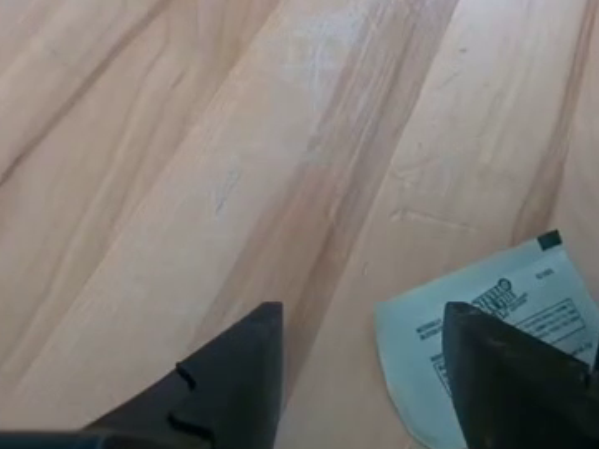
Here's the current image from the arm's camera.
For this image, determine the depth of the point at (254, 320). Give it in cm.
9.5 cm.

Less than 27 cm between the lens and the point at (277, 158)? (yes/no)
Yes.

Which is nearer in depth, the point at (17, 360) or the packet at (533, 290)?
The point at (17, 360).

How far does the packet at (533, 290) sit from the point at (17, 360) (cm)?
11.4 cm.

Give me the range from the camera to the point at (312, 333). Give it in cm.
11.2 cm.

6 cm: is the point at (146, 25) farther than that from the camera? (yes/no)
Yes.

